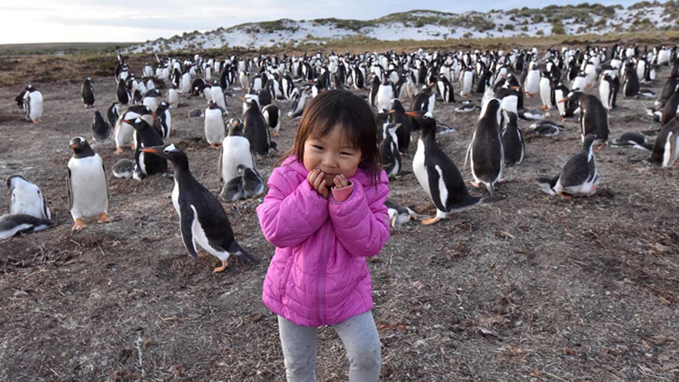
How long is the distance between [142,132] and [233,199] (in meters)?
2.66

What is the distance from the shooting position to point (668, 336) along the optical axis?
3.26 m

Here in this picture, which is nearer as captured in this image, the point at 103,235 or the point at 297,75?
the point at 103,235

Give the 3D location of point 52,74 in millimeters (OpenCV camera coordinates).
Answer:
(-14641, -5921, 25413)

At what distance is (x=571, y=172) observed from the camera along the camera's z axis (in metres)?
5.75

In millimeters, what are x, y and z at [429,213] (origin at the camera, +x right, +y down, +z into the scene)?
(1048, 262, 5753)

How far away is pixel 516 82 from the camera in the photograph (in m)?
13.2

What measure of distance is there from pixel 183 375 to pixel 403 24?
70.0 m

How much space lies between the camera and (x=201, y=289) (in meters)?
4.19

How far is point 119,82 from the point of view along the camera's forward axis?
16.5m

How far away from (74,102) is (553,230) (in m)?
18.0

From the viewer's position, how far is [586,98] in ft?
29.3

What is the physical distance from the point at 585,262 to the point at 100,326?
13.0ft

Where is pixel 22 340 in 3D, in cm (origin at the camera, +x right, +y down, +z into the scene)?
(-223, 105, 352)

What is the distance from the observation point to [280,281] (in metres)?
2.05

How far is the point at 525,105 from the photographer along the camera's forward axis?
576 inches

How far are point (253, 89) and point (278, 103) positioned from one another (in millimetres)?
1332

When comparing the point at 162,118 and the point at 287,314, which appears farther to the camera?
the point at 162,118

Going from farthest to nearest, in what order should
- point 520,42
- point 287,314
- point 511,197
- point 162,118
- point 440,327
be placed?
point 520,42 → point 162,118 → point 511,197 → point 440,327 → point 287,314

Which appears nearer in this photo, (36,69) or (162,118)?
(162,118)

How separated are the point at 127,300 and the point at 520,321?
3.03m

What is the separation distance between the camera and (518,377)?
9.47ft

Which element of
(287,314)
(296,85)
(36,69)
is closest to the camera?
(287,314)
